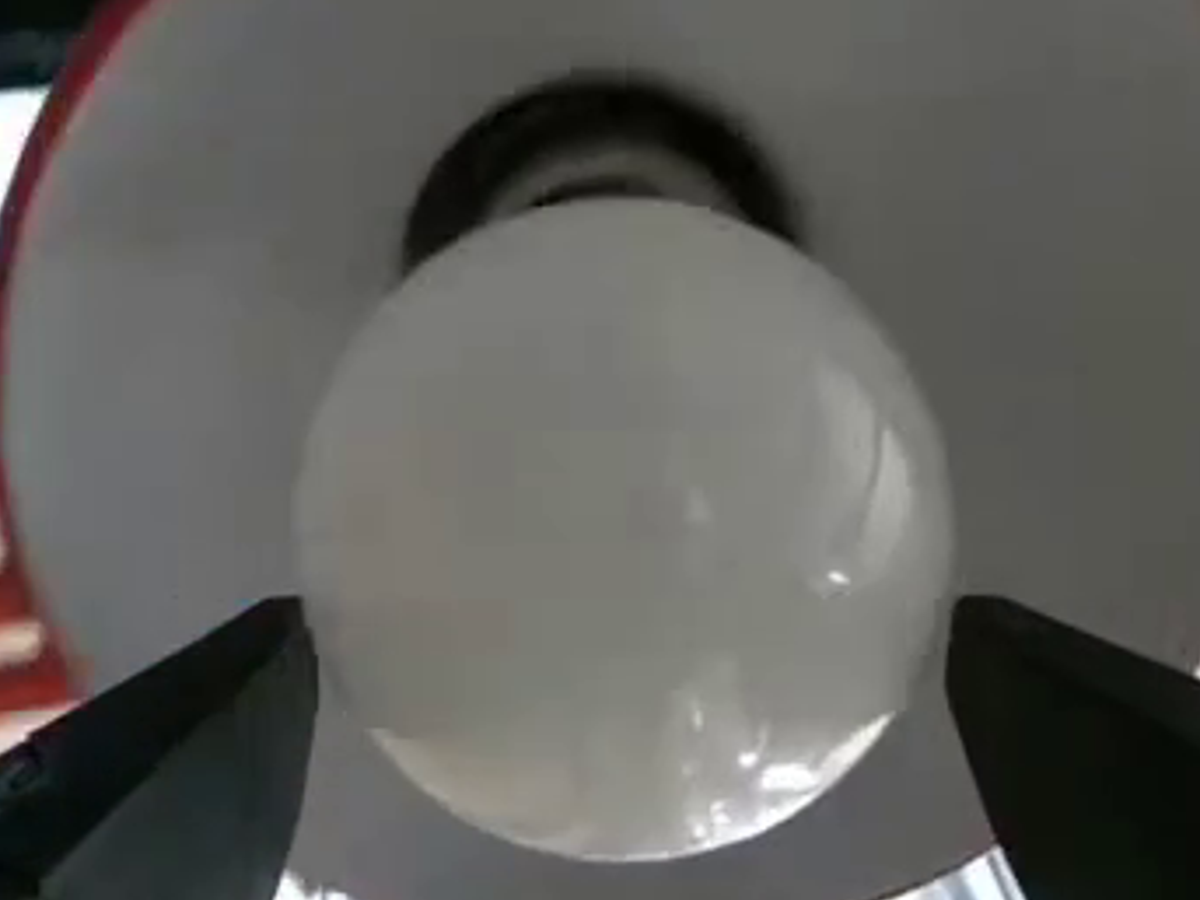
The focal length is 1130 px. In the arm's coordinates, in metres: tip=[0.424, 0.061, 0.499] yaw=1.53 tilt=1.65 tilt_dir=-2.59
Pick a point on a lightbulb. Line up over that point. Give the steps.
Lightbulb: at (627, 478)
Spot straight below the gripper: left of the image
Gap right in the image ≈ -0.013 m, ignoring height (the point only appears right of the landing spot because of the viewpoint)
Gap up in the image ≈ -0.015 m
Image right, in the arm's axes = (cos(yaw), sin(yaw)) = (cos(1.53), sin(1.53)) = (0.041, 0.999)
Image up, in the arm's axes = (-sin(yaw), cos(yaw)) = (-0.999, 0.041)
Move = gap right · image right + gap up · image up = -0.013 · (0.041, 0.999) + (-0.015) · (-0.999, 0.041) = (0.014, -0.014) m
Target = tip + move = (0.424, 0.061) + (0.014, -0.014) = (0.438, 0.047) m
Length of the move = √(0.014² + (-0.014)²) = 0.01980 m
Lined up to begin with (within 0.02 m)? 0.01980 < 0.02, so yes
